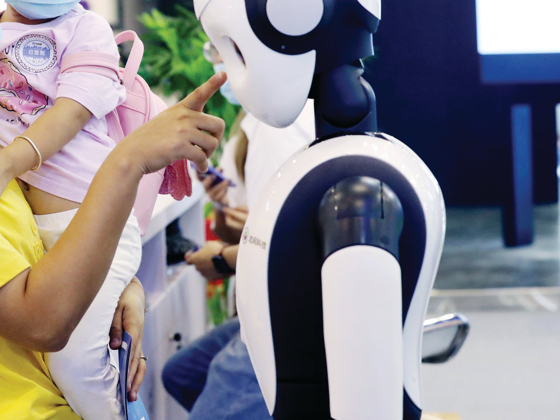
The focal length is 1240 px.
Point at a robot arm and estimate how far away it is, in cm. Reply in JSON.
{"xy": [363, 300], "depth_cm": 128.6}
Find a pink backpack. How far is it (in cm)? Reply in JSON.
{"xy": [133, 120], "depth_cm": 174.1}
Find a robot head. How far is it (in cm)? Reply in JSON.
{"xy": [287, 6], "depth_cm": 132.9}
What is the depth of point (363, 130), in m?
1.39
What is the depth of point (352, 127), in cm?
139.0
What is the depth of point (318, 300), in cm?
134.0
